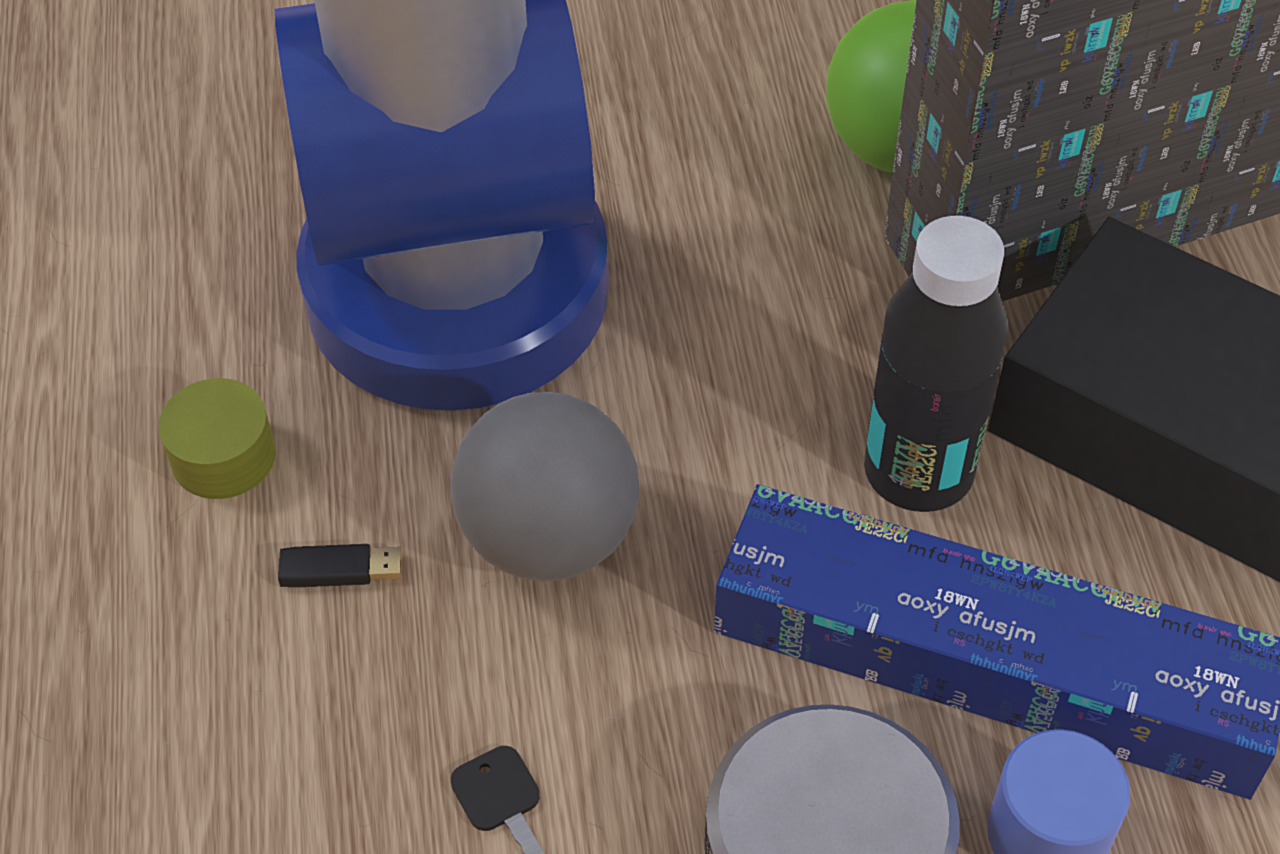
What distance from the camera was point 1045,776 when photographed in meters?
0.656

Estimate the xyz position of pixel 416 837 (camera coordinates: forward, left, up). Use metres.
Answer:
(0.687, 0.079, -0.144)

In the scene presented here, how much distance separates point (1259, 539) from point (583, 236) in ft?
0.958

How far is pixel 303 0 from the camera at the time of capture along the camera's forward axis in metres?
0.944

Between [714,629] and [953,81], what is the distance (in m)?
0.224

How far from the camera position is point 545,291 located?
31.06 inches

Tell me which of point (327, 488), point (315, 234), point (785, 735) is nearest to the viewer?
point (785, 735)

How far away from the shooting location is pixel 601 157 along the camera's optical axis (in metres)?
0.881

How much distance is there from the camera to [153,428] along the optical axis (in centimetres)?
79.3

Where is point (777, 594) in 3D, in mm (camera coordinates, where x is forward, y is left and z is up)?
(703, -49, -60)

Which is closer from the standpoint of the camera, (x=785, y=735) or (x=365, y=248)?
(x=785, y=735)

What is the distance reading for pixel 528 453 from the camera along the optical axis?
69.9cm

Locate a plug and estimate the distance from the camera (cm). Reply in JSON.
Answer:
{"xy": [337, 565], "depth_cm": 74.5}

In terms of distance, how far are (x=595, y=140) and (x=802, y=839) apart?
0.366m

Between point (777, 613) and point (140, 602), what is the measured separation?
243 mm

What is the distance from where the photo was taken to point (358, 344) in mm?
777

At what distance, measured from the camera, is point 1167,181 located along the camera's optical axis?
80.5 centimetres

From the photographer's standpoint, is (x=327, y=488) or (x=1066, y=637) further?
(x=327, y=488)
